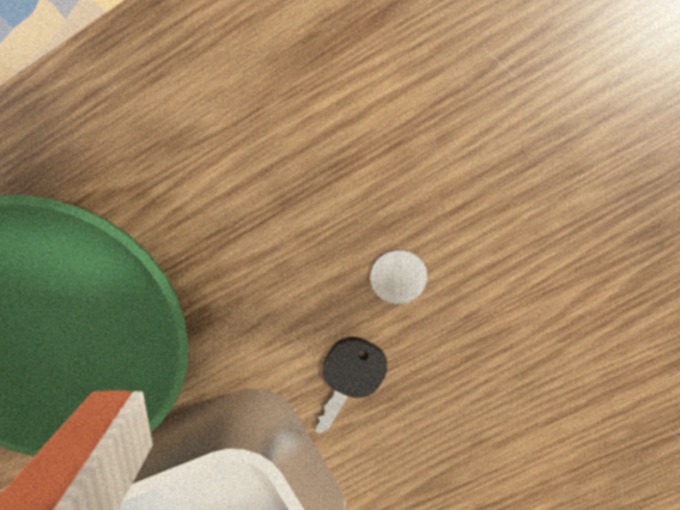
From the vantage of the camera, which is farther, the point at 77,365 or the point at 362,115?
the point at 77,365

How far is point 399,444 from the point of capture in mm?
219

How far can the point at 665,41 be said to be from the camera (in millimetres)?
167

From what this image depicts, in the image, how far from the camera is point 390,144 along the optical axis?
18.1 cm

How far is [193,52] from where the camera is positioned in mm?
174

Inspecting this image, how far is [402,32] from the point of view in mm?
169

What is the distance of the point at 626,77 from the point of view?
171 millimetres

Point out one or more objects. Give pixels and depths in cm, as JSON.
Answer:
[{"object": "key", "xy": [351, 375], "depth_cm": 20.6}, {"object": "tray", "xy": [234, 485], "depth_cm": 22.5}, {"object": "coin", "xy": [398, 277], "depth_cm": 19.4}, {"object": "bowl", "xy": [64, 320], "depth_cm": 20.3}]

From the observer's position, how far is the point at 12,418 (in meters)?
0.200

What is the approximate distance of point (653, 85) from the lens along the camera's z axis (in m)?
0.171

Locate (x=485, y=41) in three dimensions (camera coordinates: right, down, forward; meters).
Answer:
(0.046, -0.067, 0.169)

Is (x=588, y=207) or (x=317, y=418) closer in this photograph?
(x=588, y=207)

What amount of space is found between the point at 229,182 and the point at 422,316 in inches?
3.32

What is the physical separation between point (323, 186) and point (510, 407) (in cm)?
11.3

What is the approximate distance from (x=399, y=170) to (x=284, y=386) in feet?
0.309

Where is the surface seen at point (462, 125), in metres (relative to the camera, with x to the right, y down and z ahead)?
(0.041, -0.043, 0.178)

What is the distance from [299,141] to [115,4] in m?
0.072
